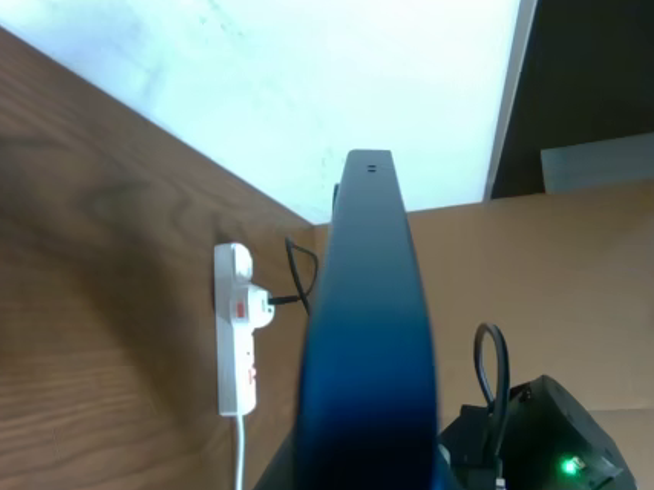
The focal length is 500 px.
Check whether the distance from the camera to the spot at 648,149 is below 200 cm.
Yes
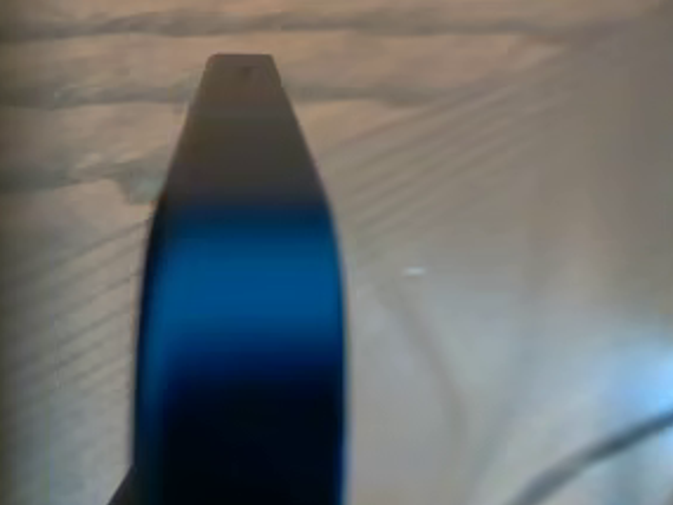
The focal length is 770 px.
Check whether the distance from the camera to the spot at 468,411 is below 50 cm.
Yes
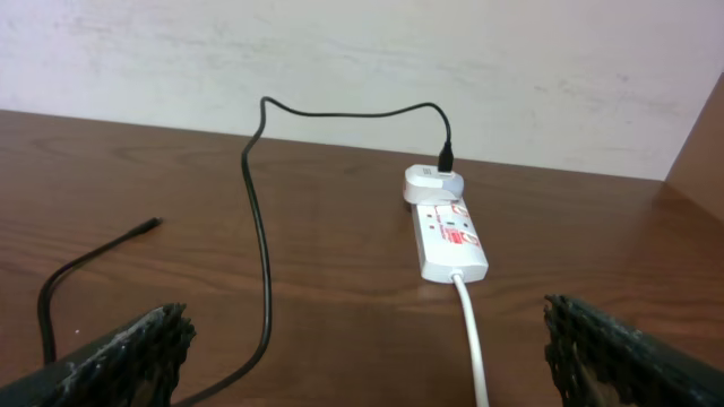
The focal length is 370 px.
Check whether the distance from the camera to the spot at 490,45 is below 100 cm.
Yes
